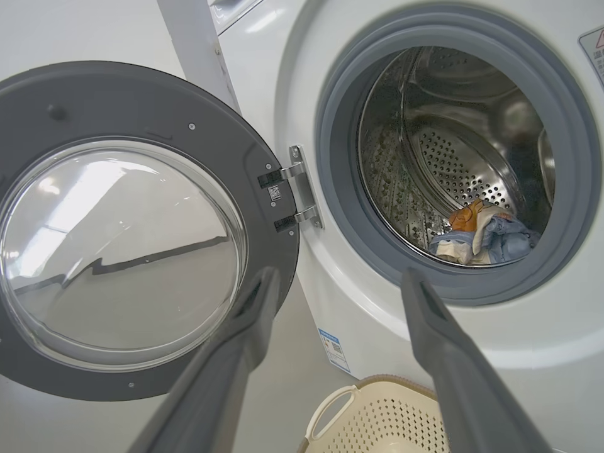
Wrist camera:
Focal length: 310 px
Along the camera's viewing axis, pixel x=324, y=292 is 558 mm out.
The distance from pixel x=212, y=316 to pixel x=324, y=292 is 199 mm.
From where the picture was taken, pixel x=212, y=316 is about 452 mm away.
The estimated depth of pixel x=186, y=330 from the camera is 455 mm.
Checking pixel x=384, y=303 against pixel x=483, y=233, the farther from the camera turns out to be pixel x=384, y=303.
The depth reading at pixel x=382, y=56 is 298 mm.
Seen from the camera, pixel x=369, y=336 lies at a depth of 514 mm.
